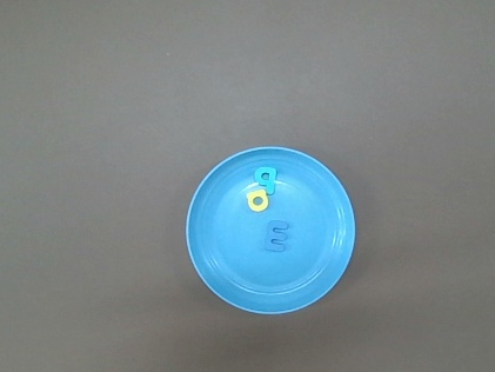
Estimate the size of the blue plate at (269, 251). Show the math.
True size ≈ 19.5 cm
Opposite edges: (187, 230), (354, 230)
Size in the image = 354 - 187 = 167 px
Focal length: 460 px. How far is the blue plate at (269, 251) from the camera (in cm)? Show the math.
Depth = focal length × true size / size in the image = 460 × 19.5 / 167 = 53.7 cm
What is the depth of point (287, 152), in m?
0.522
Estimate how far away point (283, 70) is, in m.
0.534
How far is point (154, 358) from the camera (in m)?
0.580
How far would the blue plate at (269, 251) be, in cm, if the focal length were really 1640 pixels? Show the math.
Depth = focal length × true size / size in the image = 1640 × 19.5 / 167 = 191.5 cm
